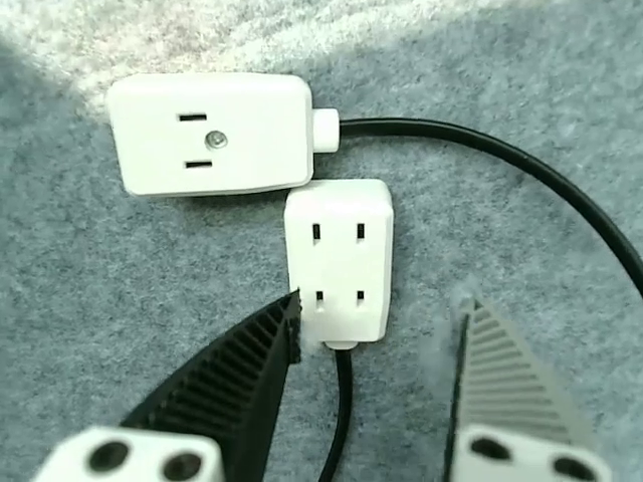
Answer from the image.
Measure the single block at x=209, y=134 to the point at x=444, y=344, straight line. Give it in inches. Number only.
4.3

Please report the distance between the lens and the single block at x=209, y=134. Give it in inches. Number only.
4.5

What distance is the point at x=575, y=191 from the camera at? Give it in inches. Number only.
5.1

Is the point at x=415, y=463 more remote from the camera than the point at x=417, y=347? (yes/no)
Yes

